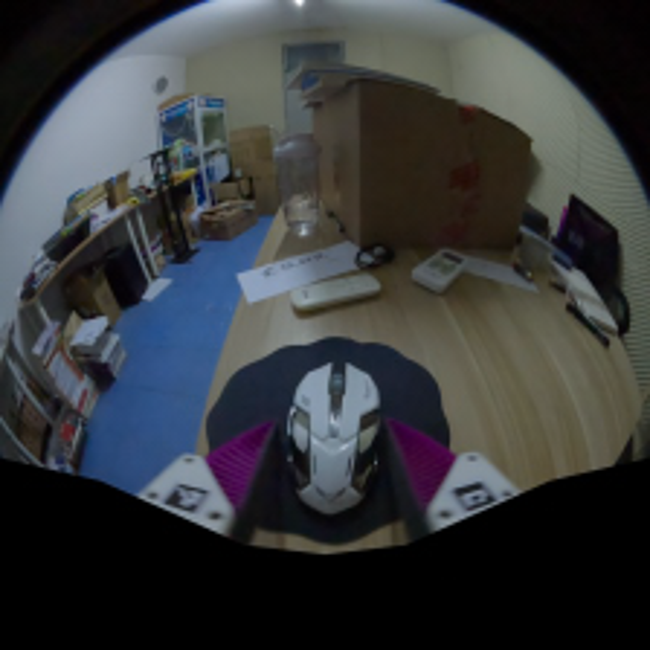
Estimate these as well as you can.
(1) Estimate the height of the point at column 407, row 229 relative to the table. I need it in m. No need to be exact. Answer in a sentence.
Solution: Relative to the table, the height of the point at column 407, row 229 is 0.04 metres.
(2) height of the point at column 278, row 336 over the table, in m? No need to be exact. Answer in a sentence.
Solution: Relative to the table, the height of the point at column 278, row 336 is 0.00 metres.
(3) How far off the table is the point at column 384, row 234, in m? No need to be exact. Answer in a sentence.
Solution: The point at column 384, row 234 is 0.03 metres above the table.
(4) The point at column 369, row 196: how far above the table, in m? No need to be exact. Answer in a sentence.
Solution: Relative to the table, the height of the point at column 369, row 196 is 0.10 metres.
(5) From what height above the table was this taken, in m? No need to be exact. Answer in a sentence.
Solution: The camera is 0.21 metres above the table.
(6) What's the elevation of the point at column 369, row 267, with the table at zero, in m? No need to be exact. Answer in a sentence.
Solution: Measured up from the table, the point at column 369, row 267 is at 0.00 metres.
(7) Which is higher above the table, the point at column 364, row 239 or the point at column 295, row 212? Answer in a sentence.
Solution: Of the point at column 364, row 239 and the point at column 295, row 212, the point at column 295, row 212 is higher.
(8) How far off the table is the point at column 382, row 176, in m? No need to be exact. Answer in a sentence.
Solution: Relative to the table, the height of the point at column 382, row 176 is 0.14 metres.
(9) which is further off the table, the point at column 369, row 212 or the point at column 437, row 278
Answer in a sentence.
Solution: Of the point at column 369, row 212 and the point at column 437, row 278, the point at column 369, row 212 is higher.
